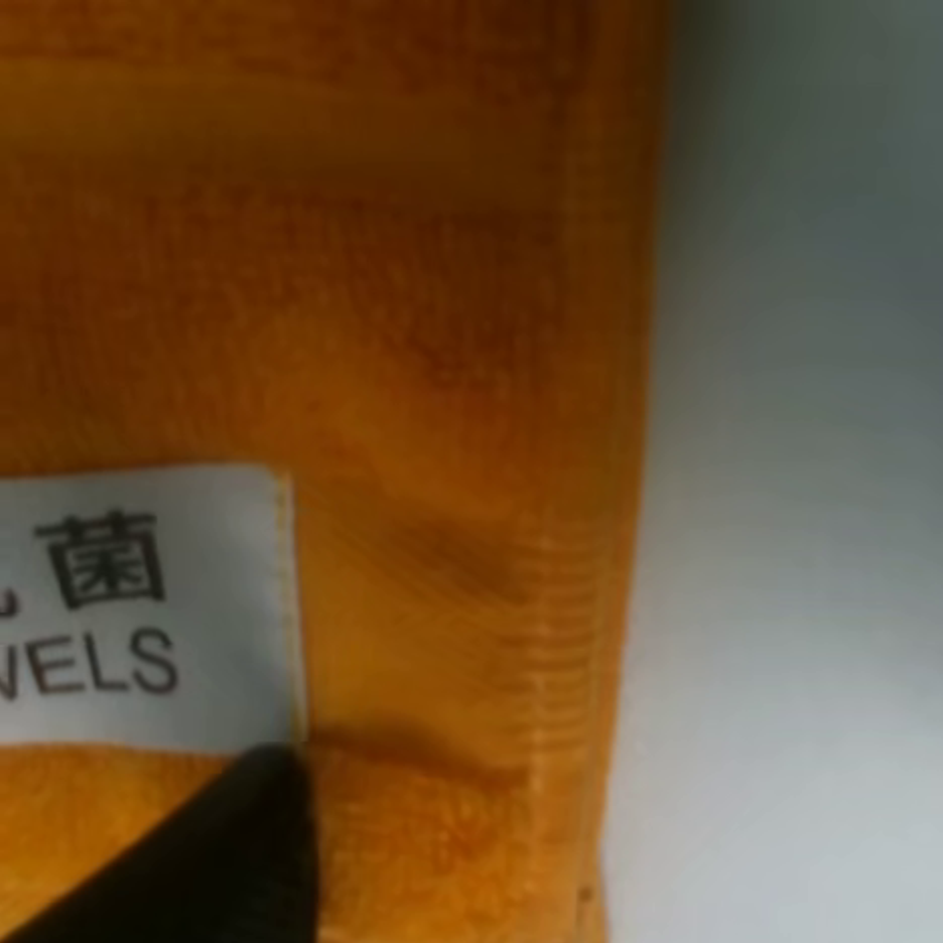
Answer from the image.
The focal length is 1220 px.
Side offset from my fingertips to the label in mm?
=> 48 mm to the left
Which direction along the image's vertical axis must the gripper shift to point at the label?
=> up
